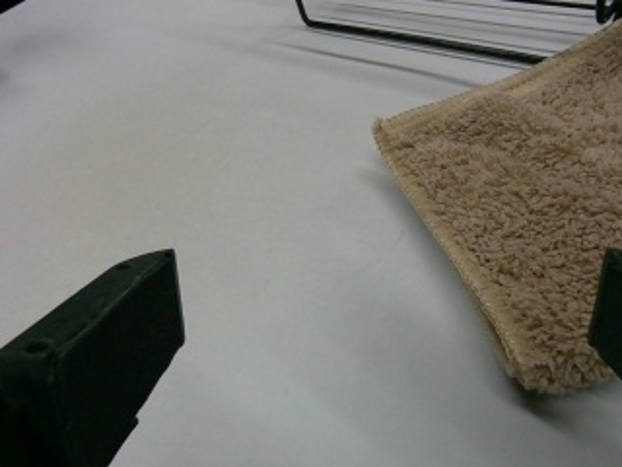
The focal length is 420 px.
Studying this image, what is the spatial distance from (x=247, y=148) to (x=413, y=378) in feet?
0.499

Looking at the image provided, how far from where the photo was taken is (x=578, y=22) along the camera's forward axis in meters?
0.219

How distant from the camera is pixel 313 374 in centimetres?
14.6

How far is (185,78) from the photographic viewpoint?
1.002 feet

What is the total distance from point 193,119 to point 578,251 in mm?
225

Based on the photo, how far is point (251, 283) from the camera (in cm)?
17.8

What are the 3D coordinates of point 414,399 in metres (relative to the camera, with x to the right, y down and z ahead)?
(0.033, 0.052, 0.130)

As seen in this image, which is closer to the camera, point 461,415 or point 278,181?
point 461,415

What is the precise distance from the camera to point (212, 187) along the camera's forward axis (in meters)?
0.223

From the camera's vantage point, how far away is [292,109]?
245mm

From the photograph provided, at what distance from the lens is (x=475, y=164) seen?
162 millimetres

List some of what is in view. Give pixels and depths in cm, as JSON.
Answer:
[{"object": "towel", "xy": [597, 164], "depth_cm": 14.4}]

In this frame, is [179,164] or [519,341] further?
[179,164]

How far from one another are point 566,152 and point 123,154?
24.1 cm

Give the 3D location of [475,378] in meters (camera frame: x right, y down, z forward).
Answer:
(0.051, 0.045, 0.128)

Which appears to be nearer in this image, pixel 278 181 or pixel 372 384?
pixel 372 384

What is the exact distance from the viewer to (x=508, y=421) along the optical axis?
118 millimetres

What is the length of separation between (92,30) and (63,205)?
257mm
